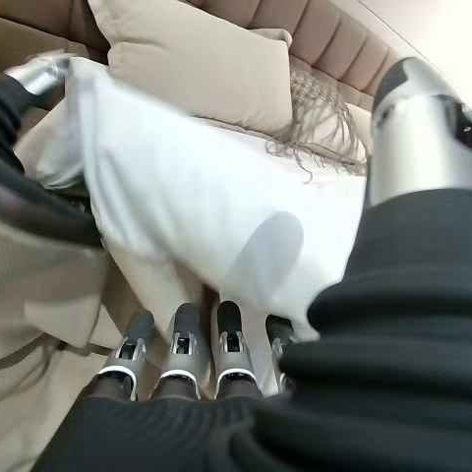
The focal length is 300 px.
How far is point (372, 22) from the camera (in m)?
1.33
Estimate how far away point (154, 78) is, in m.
0.75
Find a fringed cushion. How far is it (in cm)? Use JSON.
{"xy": [324, 139], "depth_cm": 104.8}
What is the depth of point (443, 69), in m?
1.65
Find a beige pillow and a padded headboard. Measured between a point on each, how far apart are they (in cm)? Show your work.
Beige pillow: pixel (200, 75), depth ≈ 79.9 cm
Padded headboard: pixel (327, 38), depth ≈ 121.1 cm
Offset across the image ≈ 61.4 cm
Depth offset = 121.1 - 79.9 = 41.2 cm
Total distance = √(offset across the image² + depth offset²) = √(61.4² + 41.2²) = 73.9 cm
